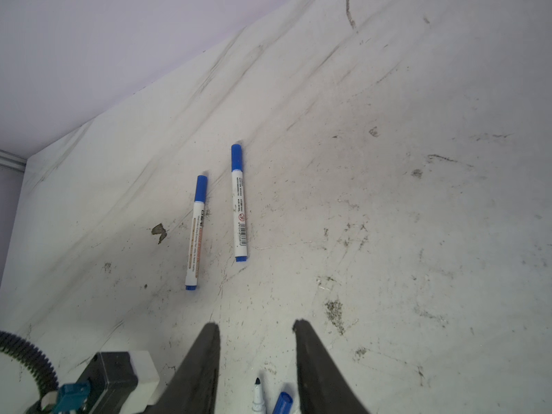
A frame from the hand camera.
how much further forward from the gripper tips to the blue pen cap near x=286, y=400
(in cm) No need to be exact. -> That'd be 5 cm.
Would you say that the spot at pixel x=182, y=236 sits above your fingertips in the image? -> Yes.
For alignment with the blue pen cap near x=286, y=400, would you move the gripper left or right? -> Right, judging by the image.
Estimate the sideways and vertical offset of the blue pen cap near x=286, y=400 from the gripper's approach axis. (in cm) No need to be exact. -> It's 3 cm right and 16 cm down in the gripper's frame.
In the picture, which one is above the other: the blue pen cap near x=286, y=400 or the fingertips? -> The fingertips appear above the blue pen cap near x=286, y=400 in the picture.
